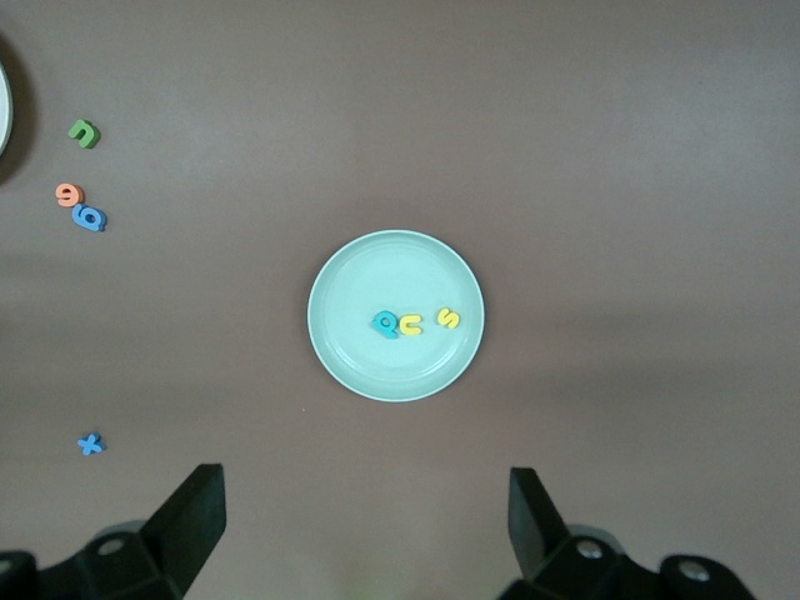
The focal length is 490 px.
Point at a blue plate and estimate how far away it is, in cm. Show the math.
Pixel: (401, 274)
Edges: (308, 316), (483, 316)
Size in pixels = 483 − 308 = 175 px
Real size ≈ 19.8 cm
Depth = focal length × real size / size in pixels = 490 × 19.8 / 175 = 55.4 cm
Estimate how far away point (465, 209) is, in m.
0.545
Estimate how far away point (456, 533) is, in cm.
62.4
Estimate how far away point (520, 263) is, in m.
0.556
